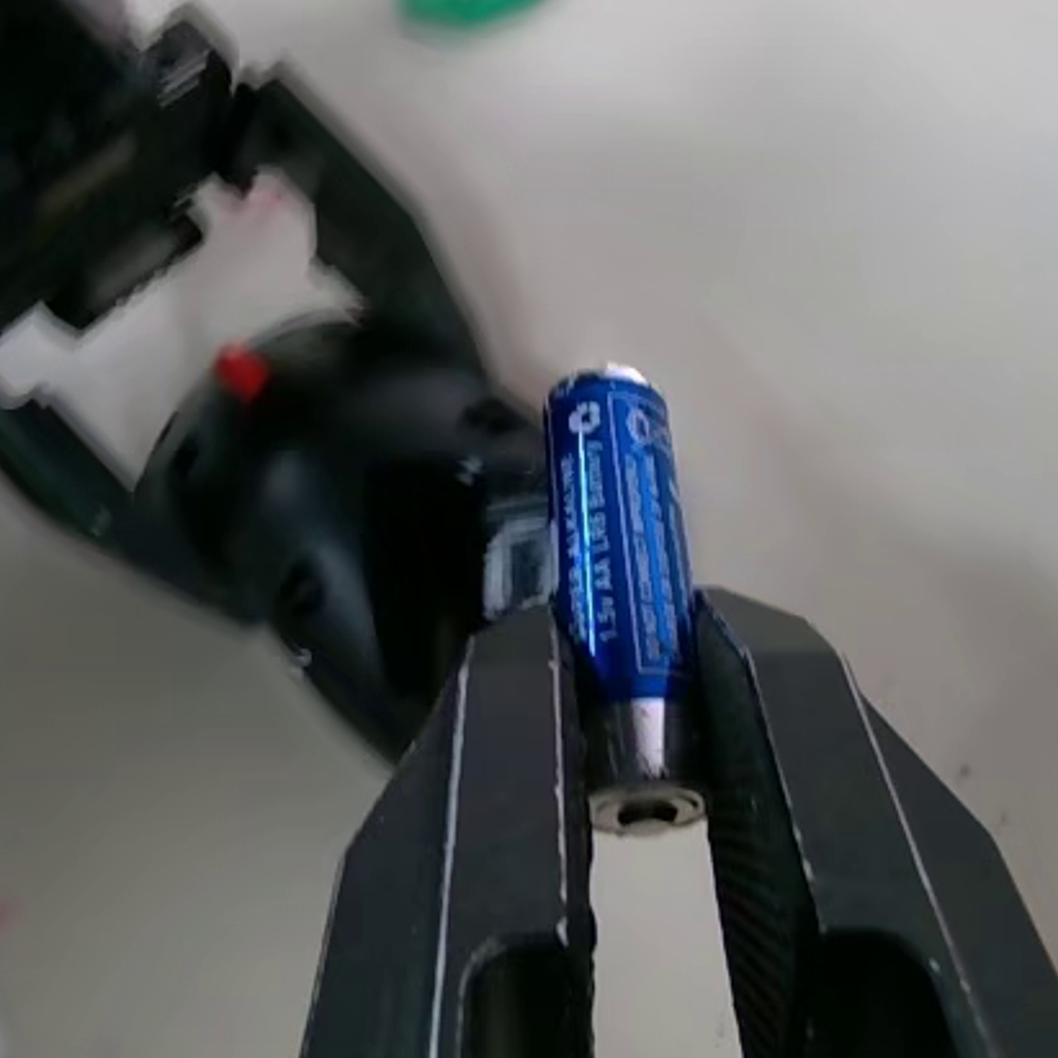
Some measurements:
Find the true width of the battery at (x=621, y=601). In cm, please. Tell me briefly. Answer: The real-world width of the battery at (x=621, y=601) is close to 1.3 centimetres.
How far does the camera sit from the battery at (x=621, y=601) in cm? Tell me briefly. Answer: The camera sees the battery at (x=621, y=601) at a depth of 9.4 centimetres.
